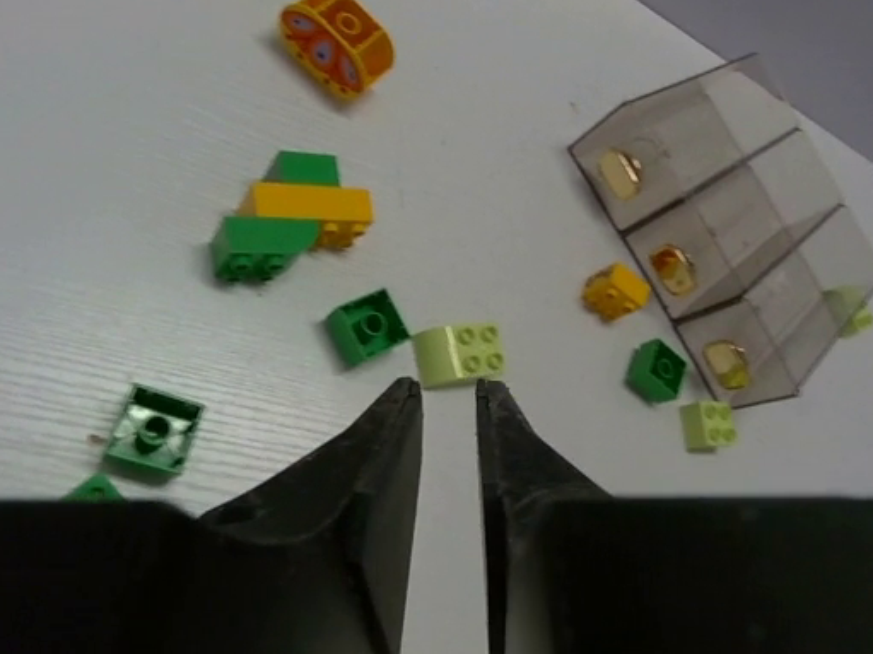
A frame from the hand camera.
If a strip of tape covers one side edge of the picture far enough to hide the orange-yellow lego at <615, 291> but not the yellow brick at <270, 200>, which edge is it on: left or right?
right

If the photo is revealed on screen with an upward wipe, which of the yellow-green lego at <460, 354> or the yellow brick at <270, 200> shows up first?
the yellow-green lego

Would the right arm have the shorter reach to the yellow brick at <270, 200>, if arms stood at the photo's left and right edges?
no

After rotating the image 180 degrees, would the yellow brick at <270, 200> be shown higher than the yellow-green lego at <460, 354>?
no

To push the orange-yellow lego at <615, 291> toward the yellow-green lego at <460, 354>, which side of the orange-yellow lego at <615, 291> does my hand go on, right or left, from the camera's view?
right

